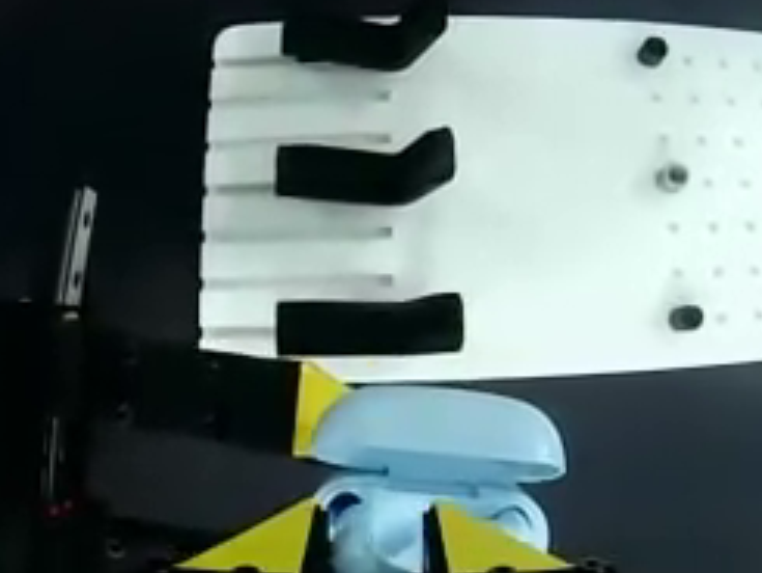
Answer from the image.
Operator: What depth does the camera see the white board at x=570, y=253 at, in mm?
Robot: ~265 millimetres
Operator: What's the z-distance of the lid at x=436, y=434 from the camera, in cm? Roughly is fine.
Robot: ~12 centimetres
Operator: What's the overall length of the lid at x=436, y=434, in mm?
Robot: ~44 millimetres
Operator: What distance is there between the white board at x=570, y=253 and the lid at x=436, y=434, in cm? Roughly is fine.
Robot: ~17 centimetres
